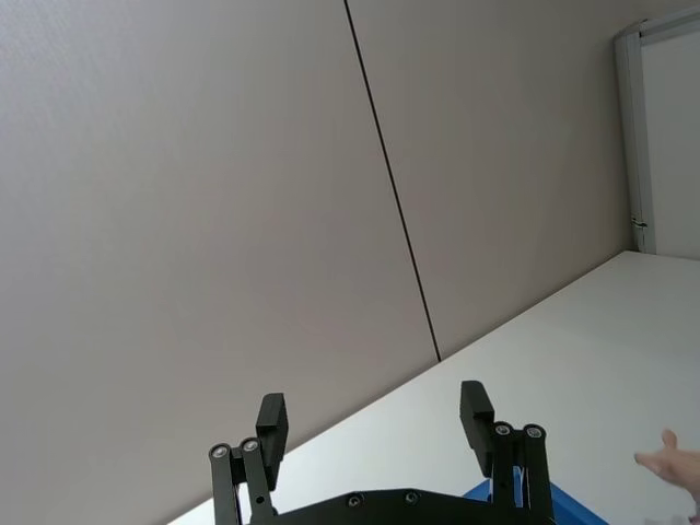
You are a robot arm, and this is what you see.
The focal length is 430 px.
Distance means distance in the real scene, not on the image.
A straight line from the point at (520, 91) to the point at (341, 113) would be 28cm long.
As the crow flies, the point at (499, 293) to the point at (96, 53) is 58cm.
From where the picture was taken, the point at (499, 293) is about 65cm away.
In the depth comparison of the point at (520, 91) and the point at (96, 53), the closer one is the point at (96, 53).
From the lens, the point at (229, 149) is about 45cm away.
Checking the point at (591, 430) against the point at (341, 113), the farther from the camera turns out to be the point at (341, 113).
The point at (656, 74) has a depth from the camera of 63cm.
